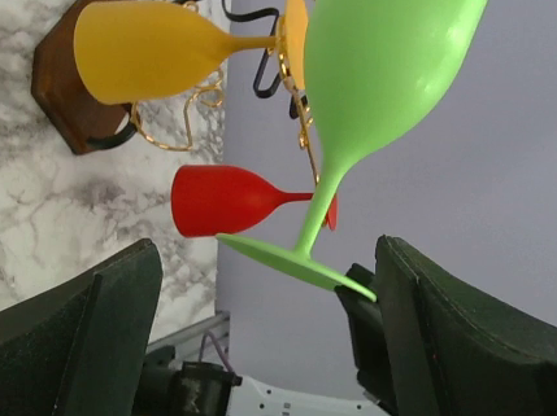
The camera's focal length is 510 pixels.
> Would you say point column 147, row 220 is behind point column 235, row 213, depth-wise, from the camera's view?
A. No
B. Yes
B. Yes
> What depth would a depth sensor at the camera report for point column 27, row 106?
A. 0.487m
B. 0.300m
A. 0.487m
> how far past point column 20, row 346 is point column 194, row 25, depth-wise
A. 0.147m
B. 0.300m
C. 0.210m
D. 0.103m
B. 0.300m
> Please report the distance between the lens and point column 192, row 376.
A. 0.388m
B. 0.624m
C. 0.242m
B. 0.624m
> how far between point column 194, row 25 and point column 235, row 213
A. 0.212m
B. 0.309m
A. 0.212m
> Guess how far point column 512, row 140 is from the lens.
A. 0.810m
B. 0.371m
A. 0.810m
